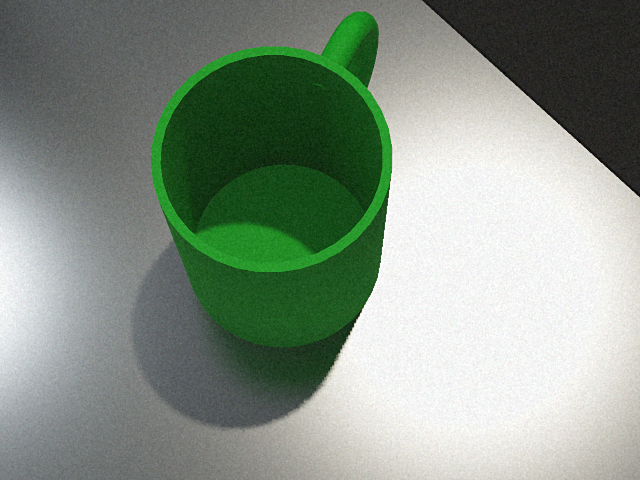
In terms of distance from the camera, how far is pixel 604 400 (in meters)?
0.474

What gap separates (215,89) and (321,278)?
0.232ft

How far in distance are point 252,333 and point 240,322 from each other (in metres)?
0.012

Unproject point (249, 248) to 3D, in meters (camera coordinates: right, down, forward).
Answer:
(-0.026, 0.003, 0.489)

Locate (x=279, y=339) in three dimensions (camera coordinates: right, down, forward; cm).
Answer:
(-1.5, 3.6, 46.9)

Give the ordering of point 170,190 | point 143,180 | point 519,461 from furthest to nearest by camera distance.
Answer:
point 143,180
point 519,461
point 170,190

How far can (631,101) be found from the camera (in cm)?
118.4

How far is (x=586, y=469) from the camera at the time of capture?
0.467 meters

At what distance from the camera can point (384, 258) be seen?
491 mm

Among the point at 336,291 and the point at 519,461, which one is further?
the point at 519,461

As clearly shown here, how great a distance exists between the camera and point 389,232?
1.621 feet

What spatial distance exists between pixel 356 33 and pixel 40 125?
0.149m

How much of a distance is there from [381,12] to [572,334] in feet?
0.490

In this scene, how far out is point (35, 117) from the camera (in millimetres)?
510

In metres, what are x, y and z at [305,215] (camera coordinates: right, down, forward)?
(-0.005, -0.009, 0.492)

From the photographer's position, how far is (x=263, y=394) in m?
0.476

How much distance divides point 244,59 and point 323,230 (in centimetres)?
10.2

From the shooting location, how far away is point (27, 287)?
0.489 metres

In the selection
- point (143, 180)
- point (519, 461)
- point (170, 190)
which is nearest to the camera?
point (170, 190)

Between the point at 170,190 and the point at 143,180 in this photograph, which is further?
the point at 143,180

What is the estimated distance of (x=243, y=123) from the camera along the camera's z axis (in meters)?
0.453

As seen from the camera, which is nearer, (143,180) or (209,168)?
(209,168)

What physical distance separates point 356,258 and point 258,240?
3.46 inches
